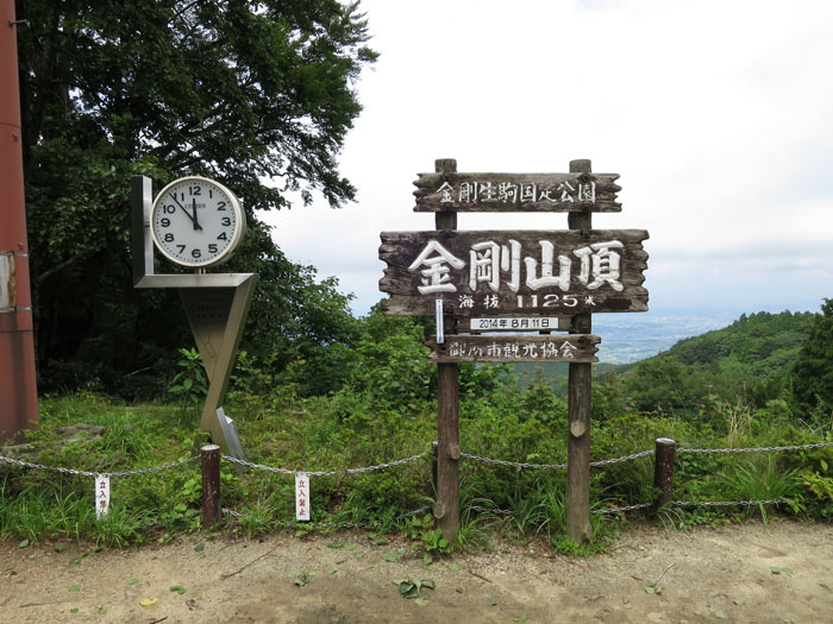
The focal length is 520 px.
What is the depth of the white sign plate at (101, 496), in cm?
440.2
